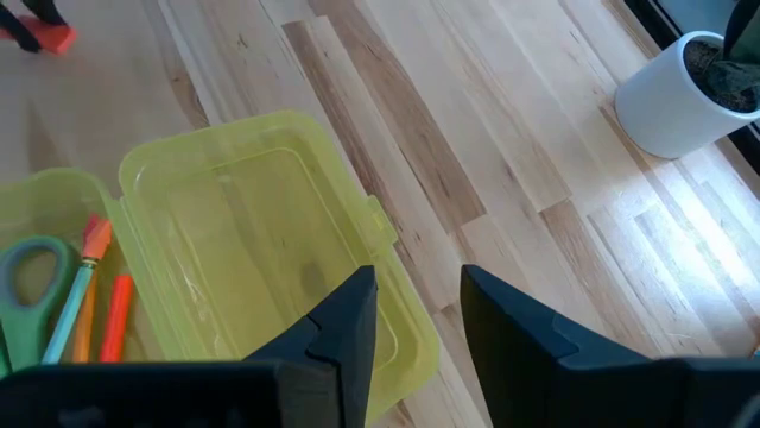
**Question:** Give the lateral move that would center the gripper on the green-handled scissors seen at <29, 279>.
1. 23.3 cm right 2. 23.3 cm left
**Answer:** 2

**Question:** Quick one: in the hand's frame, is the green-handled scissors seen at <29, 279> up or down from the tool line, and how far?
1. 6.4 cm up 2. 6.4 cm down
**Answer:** 2

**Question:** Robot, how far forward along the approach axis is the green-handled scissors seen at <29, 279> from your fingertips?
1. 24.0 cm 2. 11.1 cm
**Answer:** 2

